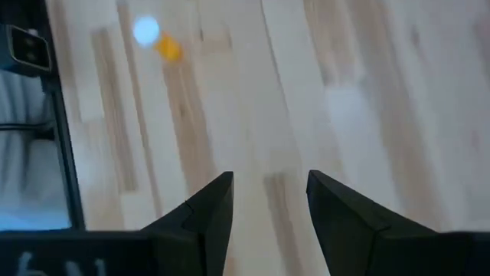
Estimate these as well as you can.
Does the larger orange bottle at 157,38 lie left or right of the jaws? left
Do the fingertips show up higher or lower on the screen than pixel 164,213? higher
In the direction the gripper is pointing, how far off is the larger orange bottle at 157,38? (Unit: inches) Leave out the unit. 6.3
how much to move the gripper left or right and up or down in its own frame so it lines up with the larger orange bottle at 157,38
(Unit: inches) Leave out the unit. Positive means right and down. (-3.9, -2.5)
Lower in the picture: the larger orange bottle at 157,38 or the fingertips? the fingertips
